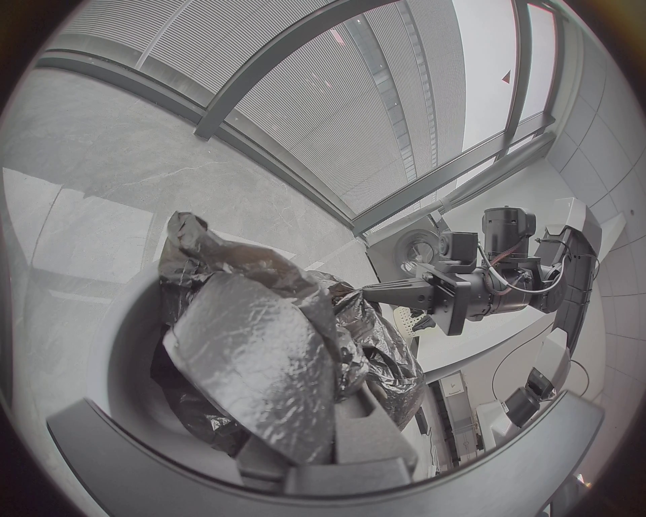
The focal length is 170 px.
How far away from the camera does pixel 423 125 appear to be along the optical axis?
814 millimetres

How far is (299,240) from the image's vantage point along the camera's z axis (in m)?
0.738

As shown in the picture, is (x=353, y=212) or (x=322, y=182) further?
(x=353, y=212)

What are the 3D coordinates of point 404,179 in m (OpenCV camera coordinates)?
(0.678, -0.670, 1.288)

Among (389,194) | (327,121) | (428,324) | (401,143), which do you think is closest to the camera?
(327,121)

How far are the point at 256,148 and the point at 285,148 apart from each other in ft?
0.543

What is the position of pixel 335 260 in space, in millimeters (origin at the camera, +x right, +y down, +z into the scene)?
(70, 3, 963)

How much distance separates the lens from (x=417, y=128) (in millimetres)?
837

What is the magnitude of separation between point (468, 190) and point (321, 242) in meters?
1.629

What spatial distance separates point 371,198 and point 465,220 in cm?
103.7

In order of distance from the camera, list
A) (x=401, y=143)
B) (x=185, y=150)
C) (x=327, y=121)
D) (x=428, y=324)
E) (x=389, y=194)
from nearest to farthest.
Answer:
(x=185, y=150) → (x=327, y=121) → (x=401, y=143) → (x=428, y=324) → (x=389, y=194)

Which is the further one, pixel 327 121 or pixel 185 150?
pixel 327 121

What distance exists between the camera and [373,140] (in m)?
0.877

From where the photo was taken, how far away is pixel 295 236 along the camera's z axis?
28.56 inches

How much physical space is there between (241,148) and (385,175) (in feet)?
3.318

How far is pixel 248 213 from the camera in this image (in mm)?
538

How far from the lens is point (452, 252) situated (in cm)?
15.2

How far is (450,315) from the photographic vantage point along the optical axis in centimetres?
12.5

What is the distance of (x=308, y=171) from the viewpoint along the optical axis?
3.211 feet

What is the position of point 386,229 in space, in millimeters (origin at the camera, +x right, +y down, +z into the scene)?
(656, -310, 1716)

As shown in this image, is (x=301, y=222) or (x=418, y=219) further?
(x=418, y=219)

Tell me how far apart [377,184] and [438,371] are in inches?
61.79

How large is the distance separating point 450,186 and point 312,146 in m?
1.393
